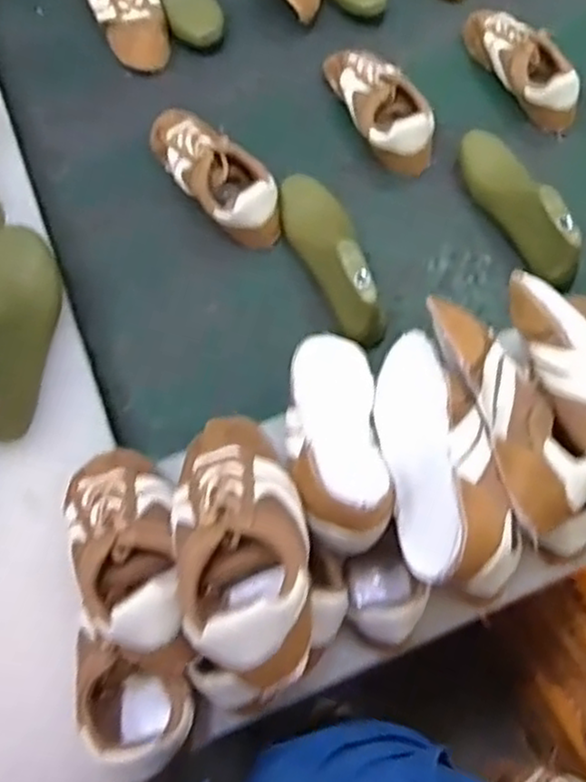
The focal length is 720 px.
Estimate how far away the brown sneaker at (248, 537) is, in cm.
51.3
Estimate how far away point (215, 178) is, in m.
0.808
